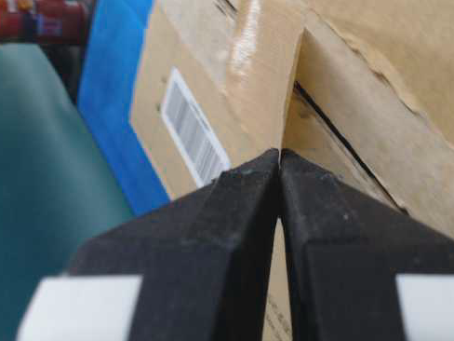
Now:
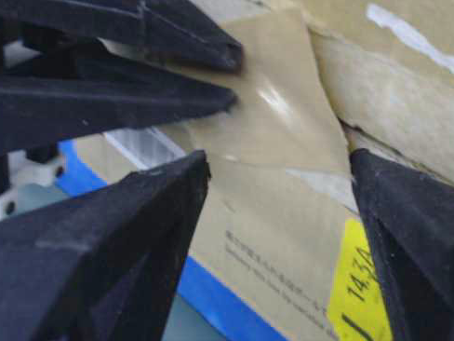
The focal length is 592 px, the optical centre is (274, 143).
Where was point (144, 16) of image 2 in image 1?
moved
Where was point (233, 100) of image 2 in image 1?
moved
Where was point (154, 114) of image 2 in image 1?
moved
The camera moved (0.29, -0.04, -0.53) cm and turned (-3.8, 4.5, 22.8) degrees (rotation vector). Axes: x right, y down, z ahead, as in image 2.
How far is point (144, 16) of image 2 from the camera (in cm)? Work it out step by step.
Match in image 1: it moved, so can't triangulate
Estimated depth ≈ 15.5 cm
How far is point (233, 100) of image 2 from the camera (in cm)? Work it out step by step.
Match in image 1: it moved, so can't triangulate
Estimated depth ≈ 17.8 cm
